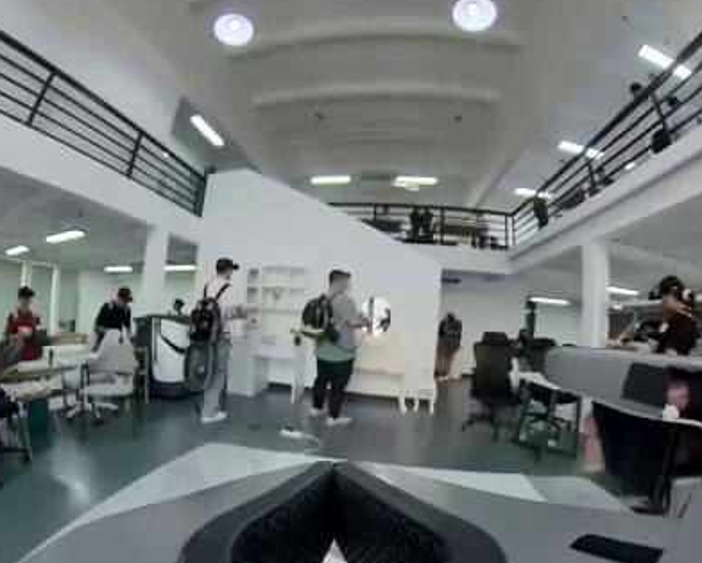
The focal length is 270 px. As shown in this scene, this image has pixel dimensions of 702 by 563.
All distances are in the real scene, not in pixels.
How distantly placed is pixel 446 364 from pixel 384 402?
98.56 inches

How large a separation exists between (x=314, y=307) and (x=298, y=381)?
1.25 meters

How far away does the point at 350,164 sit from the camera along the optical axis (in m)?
7.71

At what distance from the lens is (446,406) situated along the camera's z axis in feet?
11.55

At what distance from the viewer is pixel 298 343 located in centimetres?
352.4

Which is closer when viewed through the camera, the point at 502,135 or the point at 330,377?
the point at 330,377

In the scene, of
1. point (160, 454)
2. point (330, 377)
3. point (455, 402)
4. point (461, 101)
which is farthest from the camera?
point (461, 101)

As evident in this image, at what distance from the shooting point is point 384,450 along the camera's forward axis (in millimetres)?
2054

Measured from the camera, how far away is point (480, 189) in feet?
22.68

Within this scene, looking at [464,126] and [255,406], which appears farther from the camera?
[464,126]

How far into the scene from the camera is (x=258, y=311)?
3745 millimetres

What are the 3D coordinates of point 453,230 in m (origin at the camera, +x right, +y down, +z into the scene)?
(2.049, -1.049, 5.364)

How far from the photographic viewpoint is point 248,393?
3202mm

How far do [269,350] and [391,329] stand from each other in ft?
5.54

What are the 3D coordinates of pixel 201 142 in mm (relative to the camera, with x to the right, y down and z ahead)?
(-3513, -3507, 5844)

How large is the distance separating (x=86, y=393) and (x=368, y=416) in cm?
280.9

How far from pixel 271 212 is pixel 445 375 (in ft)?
15.31

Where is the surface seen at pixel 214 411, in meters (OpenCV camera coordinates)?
(-1.374, 1.275, 2.296)

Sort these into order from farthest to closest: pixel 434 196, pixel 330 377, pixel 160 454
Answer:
pixel 434 196, pixel 330 377, pixel 160 454

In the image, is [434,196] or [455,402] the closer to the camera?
[455,402]

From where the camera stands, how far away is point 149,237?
3258mm

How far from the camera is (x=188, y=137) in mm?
5445

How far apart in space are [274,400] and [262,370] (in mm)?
567
